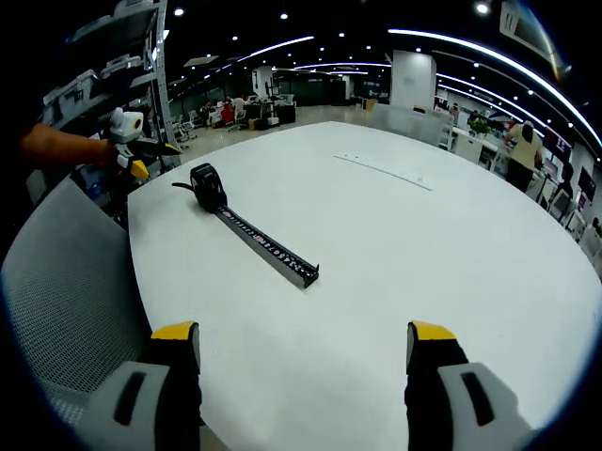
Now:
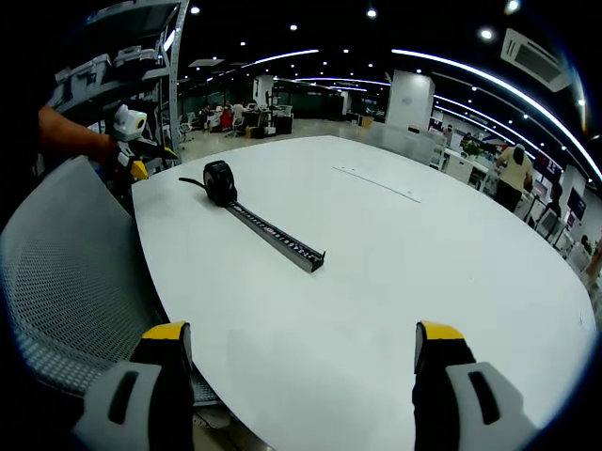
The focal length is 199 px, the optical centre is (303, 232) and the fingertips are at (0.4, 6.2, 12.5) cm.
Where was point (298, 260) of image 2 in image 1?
[290, 274]
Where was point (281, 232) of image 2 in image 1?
[272, 241]
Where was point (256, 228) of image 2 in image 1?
[245, 237]
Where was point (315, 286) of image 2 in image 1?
[309, 302]
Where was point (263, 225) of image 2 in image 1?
[253, 233]
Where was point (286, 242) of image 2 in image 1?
[276, 253]
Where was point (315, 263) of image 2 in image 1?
[308, 278]
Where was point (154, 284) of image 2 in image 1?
[143, 302]
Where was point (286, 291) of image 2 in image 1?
[276, 312]
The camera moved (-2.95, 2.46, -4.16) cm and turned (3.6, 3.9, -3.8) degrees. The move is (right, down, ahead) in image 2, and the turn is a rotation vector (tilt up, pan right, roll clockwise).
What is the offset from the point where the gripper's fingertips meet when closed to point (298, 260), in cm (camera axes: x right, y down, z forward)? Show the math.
Same point in image 1: (290, 274)
Lens distortion: small
Without the rotation = (290, 274) rotated by (-3.6, -3.9, 3.8) degrees = (273, 286)
Parallax in y = 286 - 260 = 26 px
Pixels from centre = 286 - 232 = 54 px
Depth = (focal length * move down - pixels from centre * move ahead) / parallax = (199 * 2.46 - 54 * (-4.16)) / 26 = (489.54 - (-224.64)) / 26 = 714.18 / 26 = 27.5 cm
Right of the camera = (x - centre x) * depth / focal length = (298 - 303) * 27.5 / 199 = -0.7 cm
Down from the camera = (y - centre y) * depth / focal length = (260 - 232) * 27.5 / 199 = 3.9 cm
Offset = (right, down, depth) - fingertips = (-0.7, 3.9, 27.5) - (0.4, 6.2, 12.5) = (-1.1, -2.3, 15.0) cm
Would the fingertips close on that exact spot? no
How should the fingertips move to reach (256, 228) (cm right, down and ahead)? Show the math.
Same point in image 1: (245, 237)
Lens distortion: small
Without the rotation = (245, 237) rotated by (-3.6, -3.9, 3.8) degrees = (229, 245)
Parallax in x = 229 - 256 = -27 px
Pixels from centre = 229 - 303 = -74 px
Depth = (focal length * move right - pixels from centre * move ahead) / parallax = (199 * (-2.95) - (-74) * (-4.16)) / (-27) = (-587.05 - 307.84) / (-27) = -894.89 / (-27) = 33.1 cm
Right of the camera ≈ -8.1 cm
Down from the camera ≈ -0.6 cm
Offset = (right, down, depth) - fingertips = (-8.1, -0.6, 33.1) - (0.4, 6.2, 12.5) = (-8.5, -6.8, 20.6) cm
Would the fingertips close on that exact spot? no
